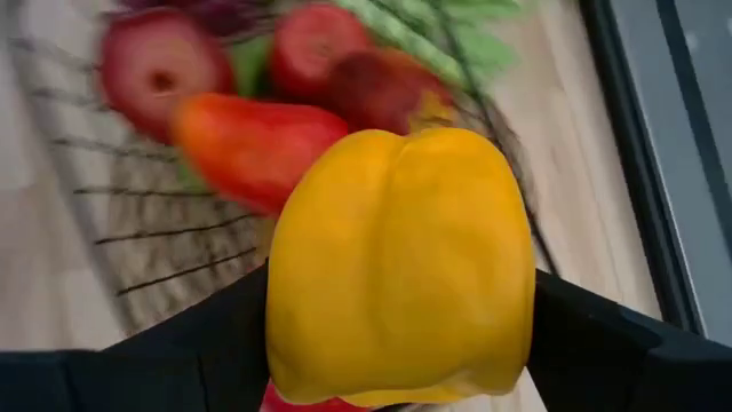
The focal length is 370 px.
Project the fingertip-to-basket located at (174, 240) vector onto the approach axis: how long is it? Measure in cm. Digits only.
18.4

What lateral offset do the fingertips have to make up to be aligned with the basket? Measure in cm.
17.0 left

sideways and vertical correction to aim the gripper at the red fruit located at (164, 58)? Measure in cm.
12.0 left, 6.1 up

How far the fingers are from the yellow pepper? Measure in cm. Digits only.
3.4

Does the TCP fall short of the red fruit located at (164, 58) after 20cm along its heading? Reply YES or NO.
NO.

